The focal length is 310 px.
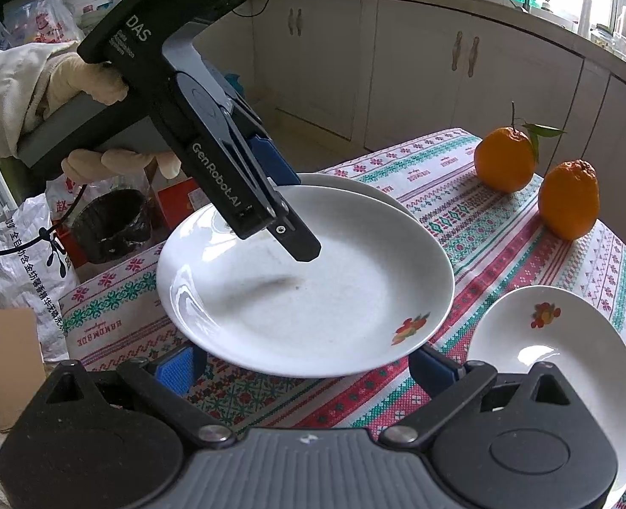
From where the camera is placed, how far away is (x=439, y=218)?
11.50 inches

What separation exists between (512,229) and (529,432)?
0.981ft

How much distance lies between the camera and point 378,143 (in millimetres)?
1261

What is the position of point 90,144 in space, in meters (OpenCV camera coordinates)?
(-0.137, -0.070, 0.152)

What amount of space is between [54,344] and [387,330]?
84.8cm

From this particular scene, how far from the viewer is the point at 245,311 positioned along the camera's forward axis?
15.8cm

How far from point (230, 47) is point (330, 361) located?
1.75 meters

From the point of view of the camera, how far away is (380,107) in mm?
1147

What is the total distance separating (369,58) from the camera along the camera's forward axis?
105.2 cm

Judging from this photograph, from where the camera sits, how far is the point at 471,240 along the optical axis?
273mm

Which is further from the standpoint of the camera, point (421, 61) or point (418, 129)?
point (418, 129)

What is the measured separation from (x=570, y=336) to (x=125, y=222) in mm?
1040

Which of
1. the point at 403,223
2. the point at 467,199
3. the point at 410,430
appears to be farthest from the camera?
the point at 467,199

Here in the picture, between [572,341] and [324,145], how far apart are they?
4.754 ft

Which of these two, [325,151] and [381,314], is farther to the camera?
[325,151]

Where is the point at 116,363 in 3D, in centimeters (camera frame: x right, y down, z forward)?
(-13.3, 7.2, 17.6)

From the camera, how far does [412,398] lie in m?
0.17

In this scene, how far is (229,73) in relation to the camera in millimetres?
1461

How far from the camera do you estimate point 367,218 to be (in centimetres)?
20.5

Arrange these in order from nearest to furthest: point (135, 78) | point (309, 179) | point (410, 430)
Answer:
point (410, 430) → point (135, 78) → point (309, 179)

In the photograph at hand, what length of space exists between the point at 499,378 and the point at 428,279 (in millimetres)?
85

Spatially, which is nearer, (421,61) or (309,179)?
(309,179)

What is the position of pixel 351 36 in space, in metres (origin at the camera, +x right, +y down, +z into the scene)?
(0.156, -0.868, 1.042)
